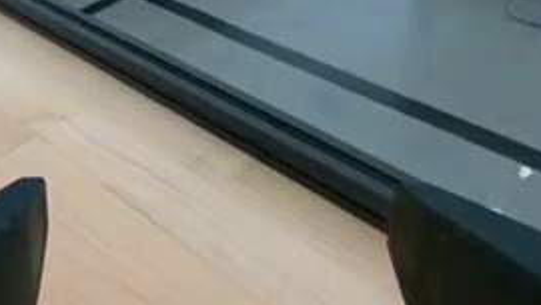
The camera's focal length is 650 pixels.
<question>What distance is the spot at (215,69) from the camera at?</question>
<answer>200.5 cm from the camera.</answer>
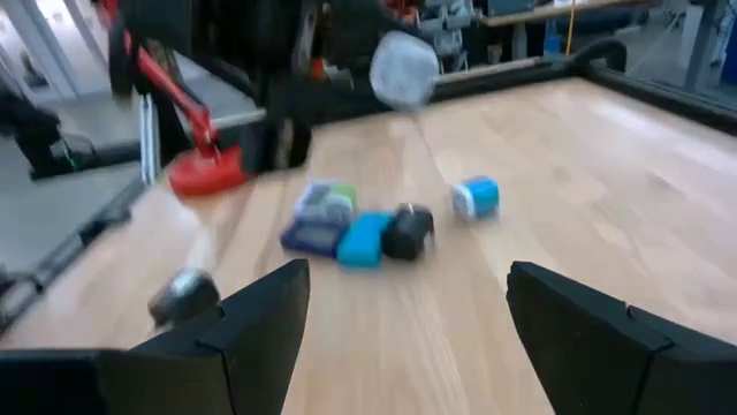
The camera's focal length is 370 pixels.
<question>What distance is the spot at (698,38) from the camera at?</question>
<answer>248.0 cm from the camera.</answer>
